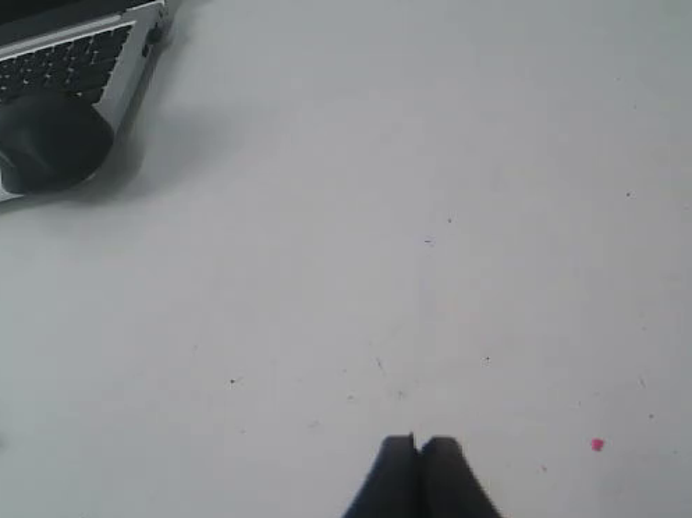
**How much should the claw move across and up or down to aim at the black mouse?**
Left 0.206 m, up 0.021 m

**Work out how far the black mouse is from the camera's viewpoint.**
0.391 m

